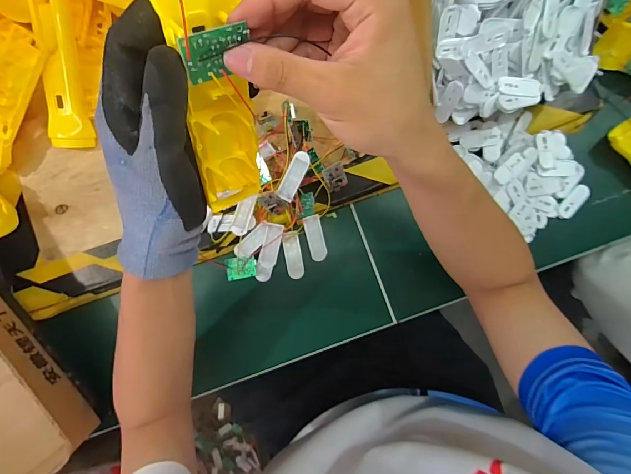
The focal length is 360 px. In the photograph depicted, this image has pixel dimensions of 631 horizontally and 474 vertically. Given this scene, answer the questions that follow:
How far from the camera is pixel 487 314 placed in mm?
364

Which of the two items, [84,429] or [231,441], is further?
[231,441]

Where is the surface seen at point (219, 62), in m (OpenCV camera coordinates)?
(-0.050, -0.091, 0.189)

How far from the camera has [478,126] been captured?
0.44 metres

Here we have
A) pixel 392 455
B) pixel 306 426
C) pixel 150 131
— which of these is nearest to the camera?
pixel 150 131

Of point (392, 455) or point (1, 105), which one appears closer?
point (392, 455)

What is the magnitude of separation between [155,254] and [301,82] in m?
0.14

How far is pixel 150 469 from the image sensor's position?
32.0 centimetres

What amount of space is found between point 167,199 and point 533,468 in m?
0.31

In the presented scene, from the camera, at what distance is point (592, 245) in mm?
479

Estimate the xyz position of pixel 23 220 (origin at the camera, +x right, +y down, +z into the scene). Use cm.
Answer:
(-35.6, -2.0, 44.2)

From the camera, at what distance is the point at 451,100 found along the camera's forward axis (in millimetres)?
385

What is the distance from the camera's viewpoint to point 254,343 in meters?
0.45

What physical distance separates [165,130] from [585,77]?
440 millimetres

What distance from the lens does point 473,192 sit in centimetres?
28.2

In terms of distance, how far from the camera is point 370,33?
183mm

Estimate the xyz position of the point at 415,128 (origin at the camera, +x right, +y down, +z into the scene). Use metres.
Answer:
(0.058, -0.063, 0.210)

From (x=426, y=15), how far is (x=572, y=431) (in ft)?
1.18

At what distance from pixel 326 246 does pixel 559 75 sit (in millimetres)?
314

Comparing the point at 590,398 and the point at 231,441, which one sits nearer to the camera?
the point at 590,398

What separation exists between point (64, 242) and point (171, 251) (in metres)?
0.29

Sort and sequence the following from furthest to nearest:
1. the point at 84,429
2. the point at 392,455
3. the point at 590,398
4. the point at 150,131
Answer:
1. the point at 84,429
2. the point at 392,455
3. the point at 590,398
4. the point at 150,131

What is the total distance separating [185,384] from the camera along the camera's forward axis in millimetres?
382
